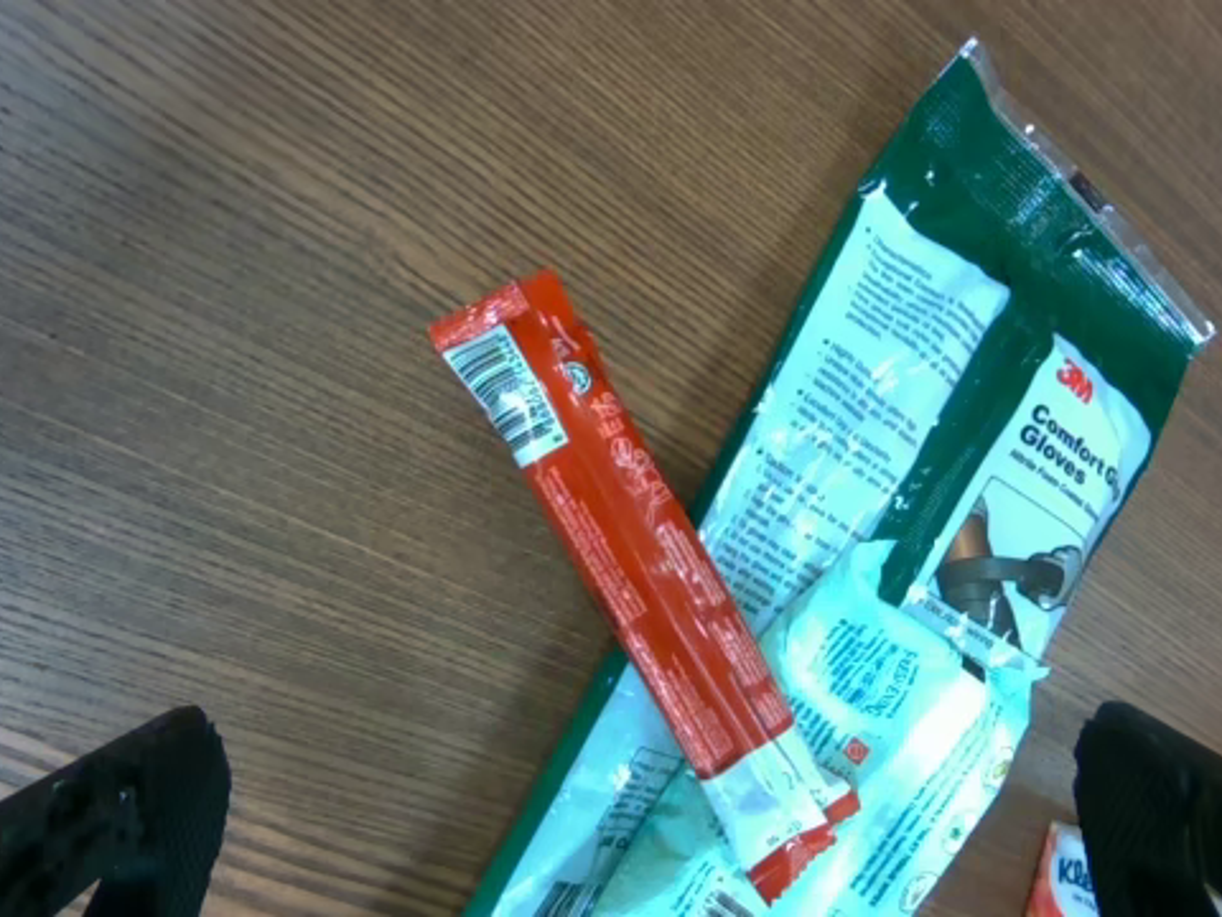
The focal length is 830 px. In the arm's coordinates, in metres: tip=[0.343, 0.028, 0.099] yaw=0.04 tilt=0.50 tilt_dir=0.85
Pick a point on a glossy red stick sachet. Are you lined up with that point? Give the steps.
Glossy red stick sachet: at (630, 574)
Going straight down, the gripper lands at: (487, 554)
Error right in the image ≈ 0.029 m
Error up in the image ≈ -0.002 m
Image right, in the arm's axes = (cos(yaw), sin(yaw)) = (cos(0.04), sin(0.04)) = (0.999, 0.040)
Image up, in the arm's axes = (-sin(yaw), cos(yaw)) = (-0.040, 0.999)
Move = error right × image right + error up × image up = 0.029 × (0.999, 0.040) + (-0.002) × (-0.040, 0.999) = (0.029, -0.001) m
Goal = tip + move = (0.343, 0.028) + (0.029, -0.001) = (0.372, 0.027) m
Distance to move = √(0.029² + (-0.001)²) = 0.029 m
Lined up (within 0.02 m)? 0.029 ≥ 0.02, so no
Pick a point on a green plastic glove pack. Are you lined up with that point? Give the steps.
Green plastic glove pack: at (961, 485)
Going straight down, the gripper lands at: (487, 554)
Error right in the image ≈ 0.131 m
Error up in the image ≈ 0.014 m
Image right, in the arm's axes = (cos(yaw), sin(yaw)) = (cos(0.04), sin(0.04)) = (0.999, 0.040)
Image up, in the arm's axes = (-sin(yaw), cos(yaw)) = (-0.040, 0.999)
Move = error right × image right + error up × image up = 0.131 × (0.999, 0.040) + 0.014 × (-0.040, 0.999) = (0.130, 0.019) m
Goal = tip + move = (0.343, 0.028) + (0.130, 0.019) = (0.473, 0.047) m
Distance to move = √(0.130² + 0.019²) = 0.131 m
Lined up (within 0.02 m)? 0.131 ≥ 0.02, so no
